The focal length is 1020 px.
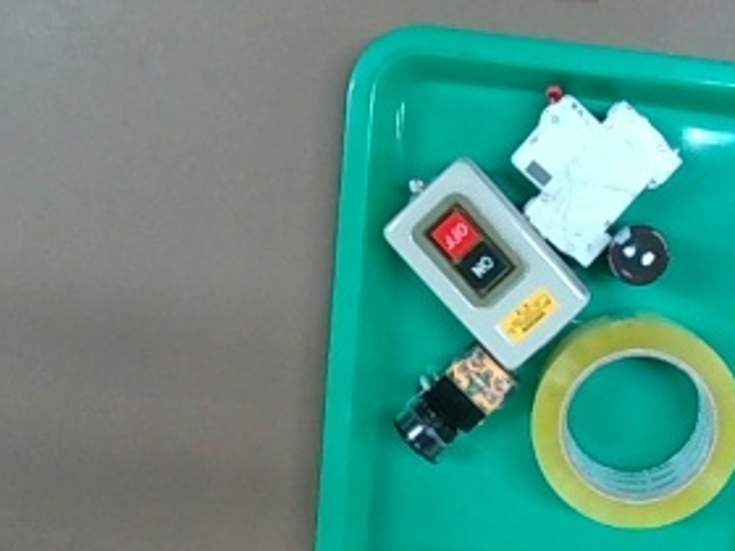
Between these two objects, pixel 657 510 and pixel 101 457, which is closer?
pixel 657 510

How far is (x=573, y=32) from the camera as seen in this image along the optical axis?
542 millimetres

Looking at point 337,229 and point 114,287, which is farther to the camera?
point 114,287

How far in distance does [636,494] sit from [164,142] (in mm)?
316

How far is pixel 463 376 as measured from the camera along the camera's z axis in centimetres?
54.1

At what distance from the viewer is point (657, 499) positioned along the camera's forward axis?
0.51m

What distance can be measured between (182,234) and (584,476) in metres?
0.26

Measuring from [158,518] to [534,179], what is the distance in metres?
0.29

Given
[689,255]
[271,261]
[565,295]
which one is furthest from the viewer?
[271,261]

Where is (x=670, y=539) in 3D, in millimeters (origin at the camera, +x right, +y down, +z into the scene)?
(174, 152, 557)

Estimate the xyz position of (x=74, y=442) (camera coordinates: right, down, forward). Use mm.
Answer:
(-165, 97, 610)

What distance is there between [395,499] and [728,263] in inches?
9.08

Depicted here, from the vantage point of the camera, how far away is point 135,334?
1.961 ft

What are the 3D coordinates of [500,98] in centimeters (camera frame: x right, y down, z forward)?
(7.1, -9.3, 54.9)

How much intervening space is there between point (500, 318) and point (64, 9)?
0.28m

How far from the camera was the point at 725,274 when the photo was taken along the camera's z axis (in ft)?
1.77

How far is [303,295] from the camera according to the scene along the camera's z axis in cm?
58.0

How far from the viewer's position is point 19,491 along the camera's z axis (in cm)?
61.9

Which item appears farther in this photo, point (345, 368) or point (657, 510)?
point (345, 368)

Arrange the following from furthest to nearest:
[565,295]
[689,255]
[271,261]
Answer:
1. [271,261]
2. [689,255]
3. [565,295]

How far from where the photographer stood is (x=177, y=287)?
0.59 m

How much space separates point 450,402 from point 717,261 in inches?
6.51

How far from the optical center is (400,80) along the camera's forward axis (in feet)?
1.79
